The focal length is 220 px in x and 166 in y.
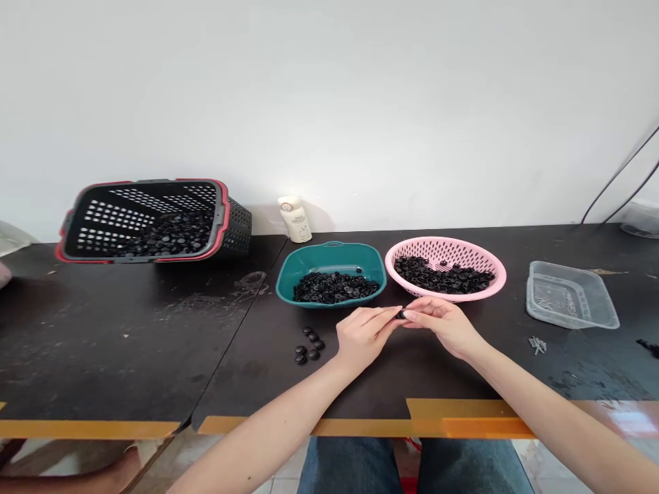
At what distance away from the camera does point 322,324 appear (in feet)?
1.414

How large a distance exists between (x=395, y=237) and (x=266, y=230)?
0.436 metres

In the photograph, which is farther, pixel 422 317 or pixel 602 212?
pixel 602 212

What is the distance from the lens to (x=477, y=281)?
41.3 centimetres

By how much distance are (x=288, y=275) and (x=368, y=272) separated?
0.638 feet

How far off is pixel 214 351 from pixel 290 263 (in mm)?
247

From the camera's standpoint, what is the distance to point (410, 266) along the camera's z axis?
1.610 feet

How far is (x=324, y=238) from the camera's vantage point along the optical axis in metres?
0.747

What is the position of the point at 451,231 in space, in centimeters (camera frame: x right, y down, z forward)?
(40.5, -6.7, 67.5)

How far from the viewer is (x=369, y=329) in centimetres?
29.5

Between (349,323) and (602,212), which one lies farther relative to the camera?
(602,212)

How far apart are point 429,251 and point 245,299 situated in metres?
0.471

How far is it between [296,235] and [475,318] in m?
0.530

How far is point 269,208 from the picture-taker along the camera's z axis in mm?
738

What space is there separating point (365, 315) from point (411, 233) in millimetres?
500

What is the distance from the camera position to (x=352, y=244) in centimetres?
53.2

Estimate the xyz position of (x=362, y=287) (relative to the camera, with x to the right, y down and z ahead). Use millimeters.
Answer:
(71, 113, 457)

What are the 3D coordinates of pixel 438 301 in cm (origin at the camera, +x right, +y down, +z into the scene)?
(16.4, 10.9, 30.9)

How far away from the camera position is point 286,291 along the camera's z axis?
0.453m

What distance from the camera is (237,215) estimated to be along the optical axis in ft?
1.958
